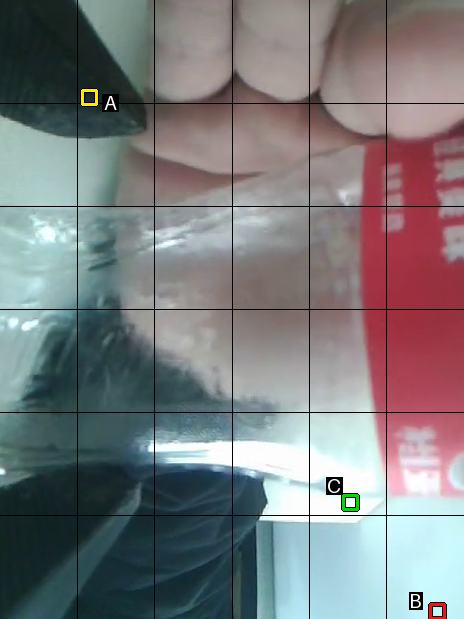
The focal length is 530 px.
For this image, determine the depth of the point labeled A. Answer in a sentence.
It's roughly 9.9 cm from the lens.
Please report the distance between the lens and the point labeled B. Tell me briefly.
Maybe 44.8 cm.
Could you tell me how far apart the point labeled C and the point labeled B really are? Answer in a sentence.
That's roughly 13.4 cm.
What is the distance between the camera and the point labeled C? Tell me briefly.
About 56.3 cm from the camera.
